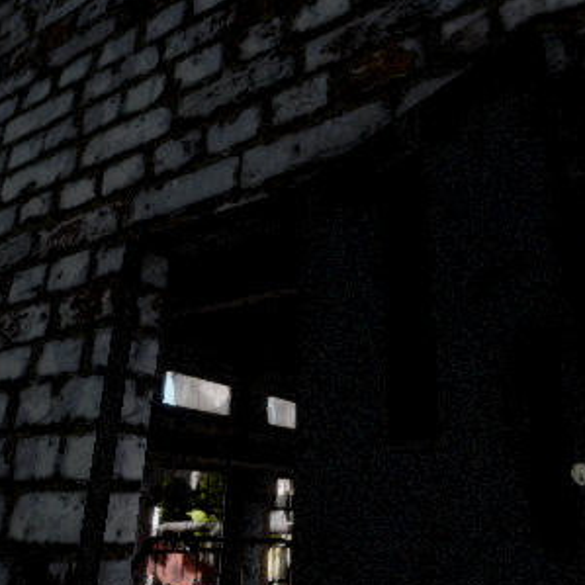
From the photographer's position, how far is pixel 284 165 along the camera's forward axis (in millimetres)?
2748

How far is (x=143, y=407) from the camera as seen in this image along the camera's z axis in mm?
3225

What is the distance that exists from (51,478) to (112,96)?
7.22ft

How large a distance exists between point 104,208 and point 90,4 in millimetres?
1888

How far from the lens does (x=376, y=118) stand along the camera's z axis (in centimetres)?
250

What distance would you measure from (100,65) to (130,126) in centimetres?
75

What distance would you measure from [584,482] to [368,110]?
1.71m

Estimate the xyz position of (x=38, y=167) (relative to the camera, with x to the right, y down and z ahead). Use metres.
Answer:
(-1.65, -0.84, 4.12)

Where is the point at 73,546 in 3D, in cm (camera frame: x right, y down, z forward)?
(-93, 107, 285)

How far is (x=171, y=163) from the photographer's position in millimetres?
3261

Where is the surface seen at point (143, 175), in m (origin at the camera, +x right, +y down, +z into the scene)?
(-0.79, -0.65, 3.38)

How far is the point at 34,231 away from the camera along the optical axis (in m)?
3.89

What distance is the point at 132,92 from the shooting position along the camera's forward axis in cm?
371

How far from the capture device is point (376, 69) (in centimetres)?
258

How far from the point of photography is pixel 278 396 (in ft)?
71.7

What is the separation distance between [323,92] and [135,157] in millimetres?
1258

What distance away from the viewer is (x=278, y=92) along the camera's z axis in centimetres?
291
